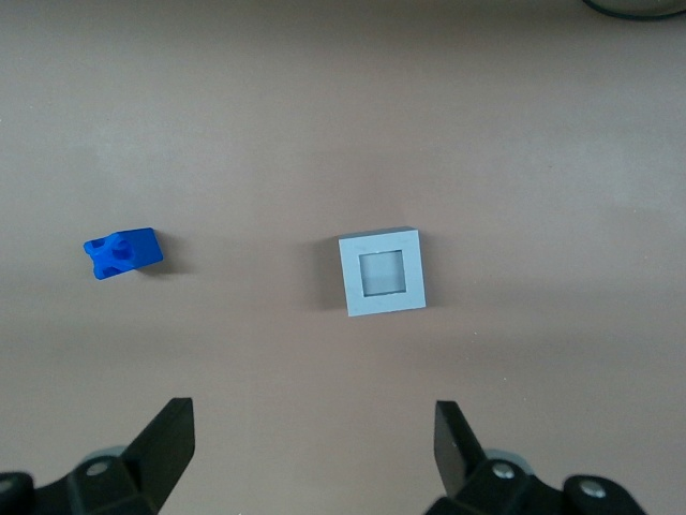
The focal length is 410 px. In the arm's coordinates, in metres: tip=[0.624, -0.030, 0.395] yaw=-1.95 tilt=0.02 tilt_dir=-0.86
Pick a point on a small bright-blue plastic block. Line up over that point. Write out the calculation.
Small bright-blue plastic block: pixel (124, 251)
Where the gripper would land: (339, 264)
Error right in the picture: about -0.247 m
Error up in the picture: about 0.030 m
Picture right, in the arm's axes = (cos(yaw), sin(yaw)) = (cos(-1.95), sin(-1.95)) = (-0.370, -0.929)
Picture up, in the arm's axes = (-sin(yaw), cos(yaw)) = (0.929, -0.370)
Move = error right * picture right + error up * picture up = -0.247 * (-0.370, -0.929) + 0.030 * (0.929, -0.370) = (0.119, 0.218) m
Target = tip + move = (0.624, -0.030) + (0.119, 0.218) = (0.743, 0.188) m
Length of the move = sqrt(0.119^2 + 0.218^2) = 0.248 m
Already lined up (within 0.02 m)? 0.248 >= 0.02, so no
